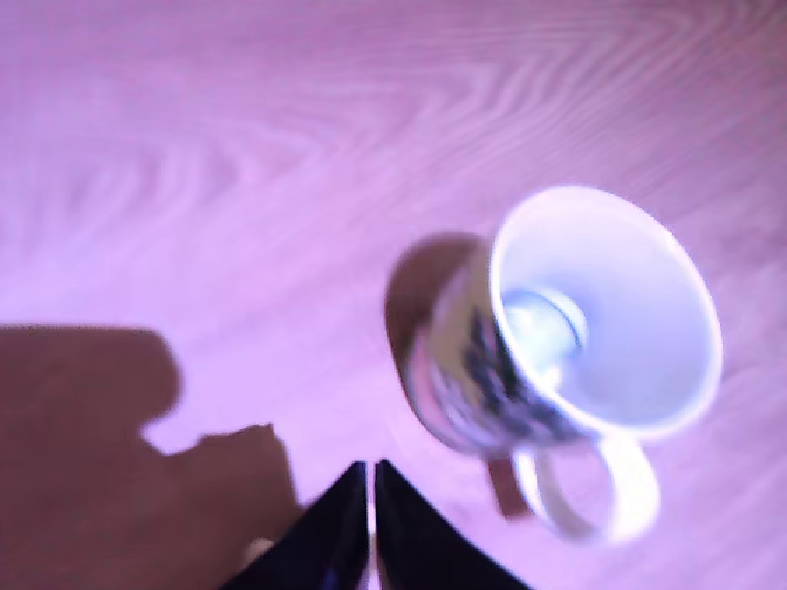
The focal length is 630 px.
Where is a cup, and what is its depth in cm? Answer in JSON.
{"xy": [578, 332], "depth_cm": 25.1}
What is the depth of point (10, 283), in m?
0.213
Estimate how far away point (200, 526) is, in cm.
20.7
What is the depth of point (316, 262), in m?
0.255
